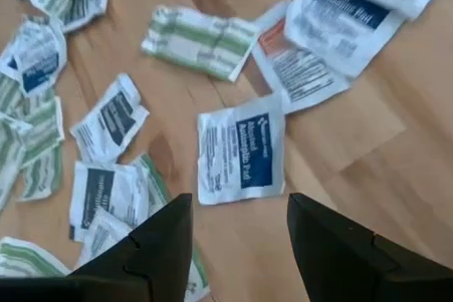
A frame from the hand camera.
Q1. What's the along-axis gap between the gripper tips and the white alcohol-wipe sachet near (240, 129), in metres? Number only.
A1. 0.065

